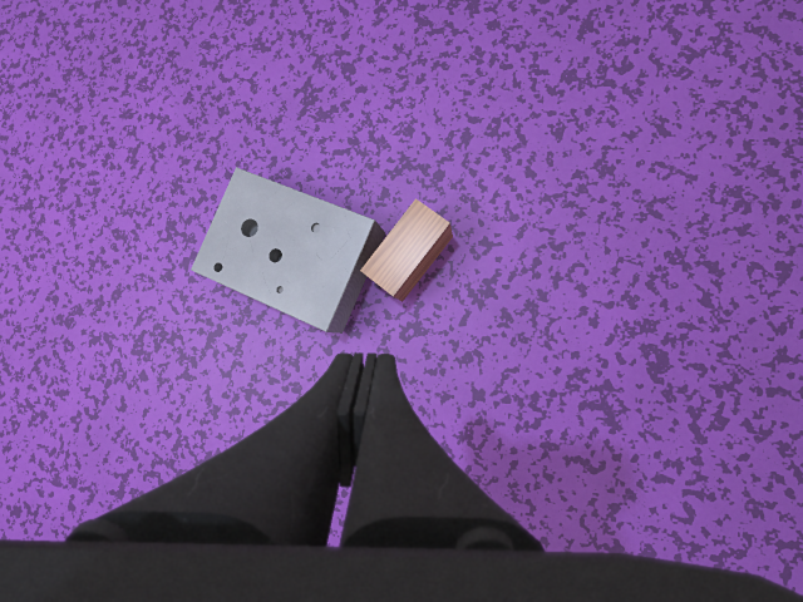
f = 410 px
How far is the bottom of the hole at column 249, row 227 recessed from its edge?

Approx. 1 cm.

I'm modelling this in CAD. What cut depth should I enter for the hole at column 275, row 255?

Approx. 1 cm.

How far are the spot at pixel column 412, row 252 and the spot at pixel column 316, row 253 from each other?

Approx. 6 cm.

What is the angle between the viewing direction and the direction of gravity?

Approx. 12 degrees.

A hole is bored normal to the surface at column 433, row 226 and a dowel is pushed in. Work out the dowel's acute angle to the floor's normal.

Approx. 0 degrees.

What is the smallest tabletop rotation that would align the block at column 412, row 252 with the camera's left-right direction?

Approx. 51 degrees.

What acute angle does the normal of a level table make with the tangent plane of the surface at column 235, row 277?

Approx. 90 degrees.

